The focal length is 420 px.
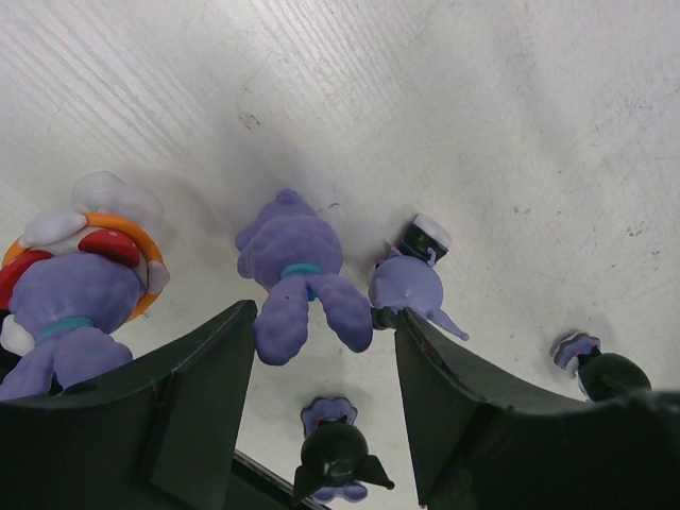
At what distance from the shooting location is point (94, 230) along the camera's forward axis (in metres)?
0.136

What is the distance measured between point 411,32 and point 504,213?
10.1 cm

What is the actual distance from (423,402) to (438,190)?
0.436 ft

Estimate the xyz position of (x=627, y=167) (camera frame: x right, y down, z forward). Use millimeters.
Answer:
(155, -49, 221)

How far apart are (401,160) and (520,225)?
0.079 meters

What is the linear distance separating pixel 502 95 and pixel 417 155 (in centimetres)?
4.7

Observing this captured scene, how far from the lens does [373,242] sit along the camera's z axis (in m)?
0.211

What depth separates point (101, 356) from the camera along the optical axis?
0.336 ft

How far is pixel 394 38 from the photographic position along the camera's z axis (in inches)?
6.78

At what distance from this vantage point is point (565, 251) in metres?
0.237

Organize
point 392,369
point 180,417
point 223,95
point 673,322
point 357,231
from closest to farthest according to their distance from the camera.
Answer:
point 180,417 → point 223,95 → point 357,231 → point 392,369 → point 673,322

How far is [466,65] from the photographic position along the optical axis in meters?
0.182

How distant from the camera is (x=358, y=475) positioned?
212 mm

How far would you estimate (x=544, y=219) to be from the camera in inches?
8.85

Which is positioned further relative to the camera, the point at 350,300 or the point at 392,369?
the point at 392,369

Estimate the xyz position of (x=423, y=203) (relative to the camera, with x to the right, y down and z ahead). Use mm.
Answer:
(42, -28, 207)

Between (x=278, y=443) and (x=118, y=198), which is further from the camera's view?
(x=278, y=443)
